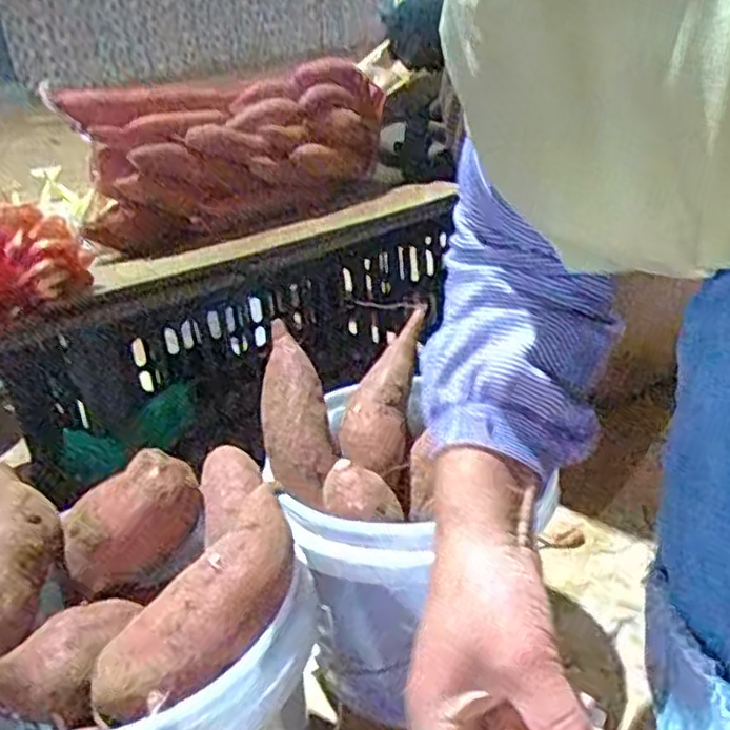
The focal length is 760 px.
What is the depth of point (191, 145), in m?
0.708
